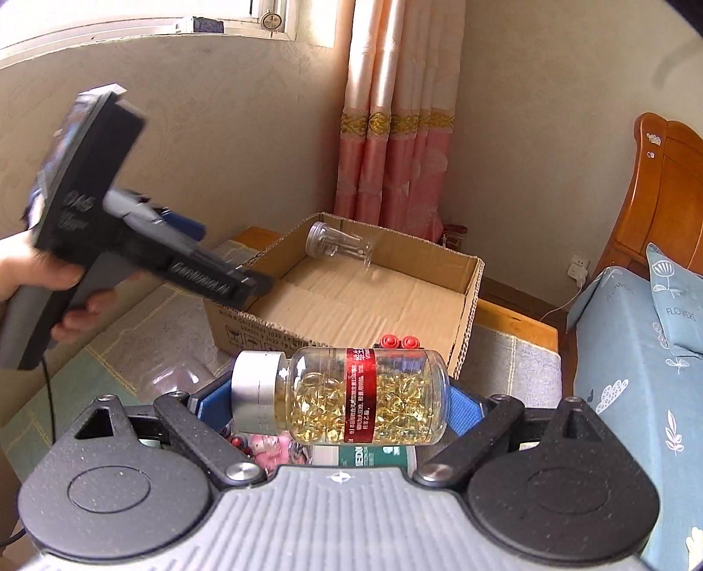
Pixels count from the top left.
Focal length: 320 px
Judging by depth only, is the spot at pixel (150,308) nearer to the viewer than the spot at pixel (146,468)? no
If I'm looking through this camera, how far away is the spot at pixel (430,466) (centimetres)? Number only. 5.8
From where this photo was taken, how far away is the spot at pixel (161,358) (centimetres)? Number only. 33.2
